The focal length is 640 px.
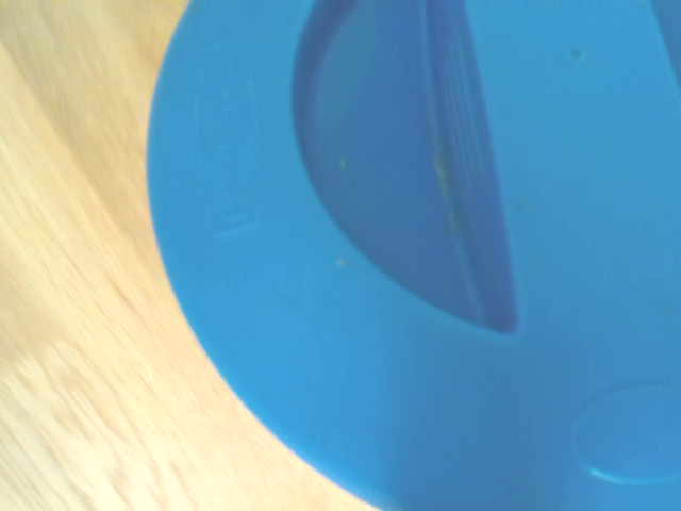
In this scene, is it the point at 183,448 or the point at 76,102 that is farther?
the point at 183,448

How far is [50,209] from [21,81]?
0.069 m

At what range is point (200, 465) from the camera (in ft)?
1.388

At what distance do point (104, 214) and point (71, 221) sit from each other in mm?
18

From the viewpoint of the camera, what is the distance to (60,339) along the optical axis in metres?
0.373

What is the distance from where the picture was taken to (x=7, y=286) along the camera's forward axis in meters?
0.359

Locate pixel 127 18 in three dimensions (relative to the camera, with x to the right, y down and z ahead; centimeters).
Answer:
(-11.1, -12.0, 33.8)

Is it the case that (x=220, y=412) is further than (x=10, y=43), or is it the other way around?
(x=220, y=412)

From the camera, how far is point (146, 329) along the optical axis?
1.286 feet

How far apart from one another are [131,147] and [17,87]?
2.44 inches

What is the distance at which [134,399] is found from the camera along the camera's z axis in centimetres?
39.5

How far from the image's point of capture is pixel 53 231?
362mm

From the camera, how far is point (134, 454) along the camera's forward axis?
1.328 ft

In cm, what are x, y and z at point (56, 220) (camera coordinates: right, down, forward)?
(-15.8, -1.6, 36.1)

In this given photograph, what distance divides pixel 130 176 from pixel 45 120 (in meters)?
0.051

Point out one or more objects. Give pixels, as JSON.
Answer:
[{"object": "blue lid", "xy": [425, 266]}]

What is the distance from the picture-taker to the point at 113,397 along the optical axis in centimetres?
39.0
